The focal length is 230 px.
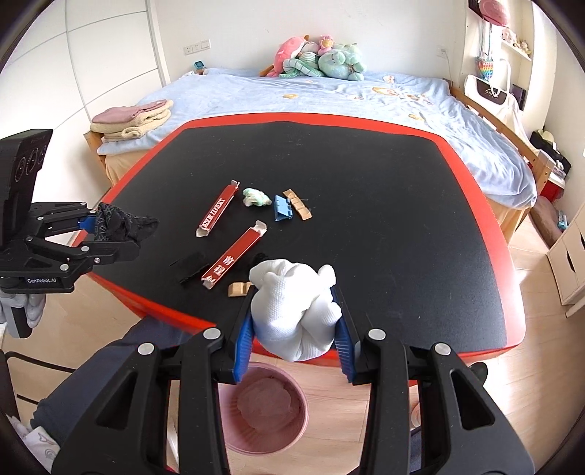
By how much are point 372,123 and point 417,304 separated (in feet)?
1.449

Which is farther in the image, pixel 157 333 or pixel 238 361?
pixel 157 333

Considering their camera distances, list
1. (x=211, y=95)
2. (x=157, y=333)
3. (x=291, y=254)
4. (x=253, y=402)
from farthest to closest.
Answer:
(x=211, y=95)
(x=253, y=402)
(x=157, y=333)
(x=291, y=254)

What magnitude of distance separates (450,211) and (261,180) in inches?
11.28

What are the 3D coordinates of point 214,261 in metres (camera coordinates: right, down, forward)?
(-0.087, 0.027, 0.240)

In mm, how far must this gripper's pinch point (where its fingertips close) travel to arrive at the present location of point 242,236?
130

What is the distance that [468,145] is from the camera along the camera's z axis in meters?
0.511

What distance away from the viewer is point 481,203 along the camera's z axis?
27.5 cm

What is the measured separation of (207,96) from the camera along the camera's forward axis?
91.3 cm

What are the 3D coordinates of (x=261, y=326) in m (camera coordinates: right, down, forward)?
(-0.013, 0.039, 0.092)

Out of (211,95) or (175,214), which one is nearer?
(175,214)

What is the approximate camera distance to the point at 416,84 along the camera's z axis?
1.045 metres

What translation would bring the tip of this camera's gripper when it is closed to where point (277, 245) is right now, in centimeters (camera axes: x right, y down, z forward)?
(-1.7, -2.7, 12.0)

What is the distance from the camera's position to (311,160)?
35.8cm

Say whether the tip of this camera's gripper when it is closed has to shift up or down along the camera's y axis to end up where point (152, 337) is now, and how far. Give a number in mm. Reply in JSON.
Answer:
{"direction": "down", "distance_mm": 146}

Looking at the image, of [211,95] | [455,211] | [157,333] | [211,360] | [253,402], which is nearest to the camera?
[211,360]

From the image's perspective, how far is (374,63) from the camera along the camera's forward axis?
3.697 feet

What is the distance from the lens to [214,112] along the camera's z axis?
0.774m

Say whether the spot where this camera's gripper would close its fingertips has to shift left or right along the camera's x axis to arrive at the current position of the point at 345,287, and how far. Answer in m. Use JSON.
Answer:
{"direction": "right", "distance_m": 0.051}

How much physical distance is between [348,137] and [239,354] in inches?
17.23

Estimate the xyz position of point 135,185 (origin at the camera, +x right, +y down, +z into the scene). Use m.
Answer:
(-0.314, -0.103, 0.363)

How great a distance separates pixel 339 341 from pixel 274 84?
129.4cm

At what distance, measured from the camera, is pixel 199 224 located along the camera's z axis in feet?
0.911

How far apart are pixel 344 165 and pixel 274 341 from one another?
1.028 feet

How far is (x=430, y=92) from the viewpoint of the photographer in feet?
3.192

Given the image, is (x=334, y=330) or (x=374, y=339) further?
(x=334, y=330)

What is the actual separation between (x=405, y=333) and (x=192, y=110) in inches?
42.18
